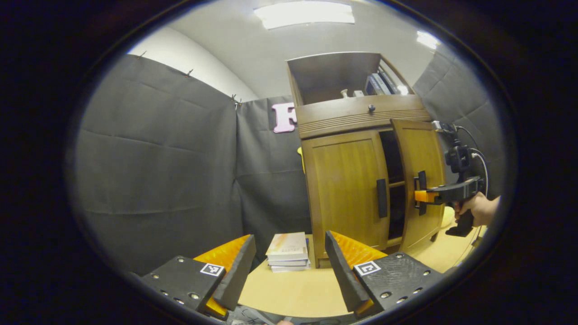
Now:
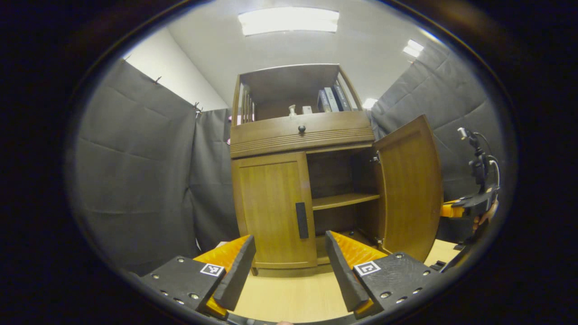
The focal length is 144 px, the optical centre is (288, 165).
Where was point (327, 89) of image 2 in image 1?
[374, 75]
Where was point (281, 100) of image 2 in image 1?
[327, 86]
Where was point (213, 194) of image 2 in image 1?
[263, 183]
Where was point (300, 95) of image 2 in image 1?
[345, 81]
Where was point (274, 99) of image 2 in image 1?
[321, 85]
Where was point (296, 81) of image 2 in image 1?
[341, 67]
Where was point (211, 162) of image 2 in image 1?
[260, 151]
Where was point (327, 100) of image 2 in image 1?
[378, 85]
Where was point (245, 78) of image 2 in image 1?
[292, 65]
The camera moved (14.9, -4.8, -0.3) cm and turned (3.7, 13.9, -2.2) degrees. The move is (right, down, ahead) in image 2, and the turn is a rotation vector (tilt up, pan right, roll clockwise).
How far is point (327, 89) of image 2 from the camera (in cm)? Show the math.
In image 1: (374, 75)
Lens distortion: too large to triangulate
Depth ≈ 75.9 cm
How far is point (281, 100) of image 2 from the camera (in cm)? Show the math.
In image 1: (327, 86)
Lens distortion: too large to triangulate
Depth ≈ 104.3 cm
